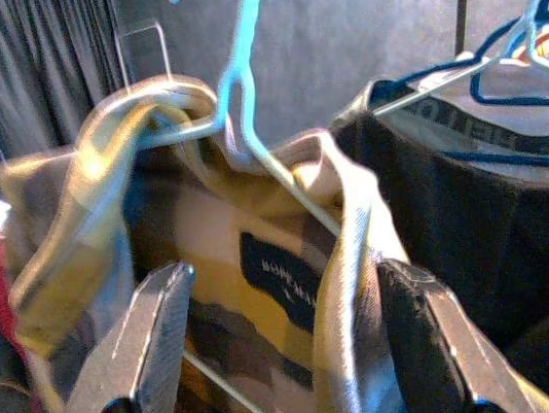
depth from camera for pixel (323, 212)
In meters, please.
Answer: 0.129 m from the camera.
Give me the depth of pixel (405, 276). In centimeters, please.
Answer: 9.2 cm or so.
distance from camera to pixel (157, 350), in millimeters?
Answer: 75 mm from the camera.
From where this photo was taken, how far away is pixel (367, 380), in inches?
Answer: Roughly 3.9 in from the viewpoint.
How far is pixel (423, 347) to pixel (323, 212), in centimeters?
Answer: Around 5.7 cm, point to point.
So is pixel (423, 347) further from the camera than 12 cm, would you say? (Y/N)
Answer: N
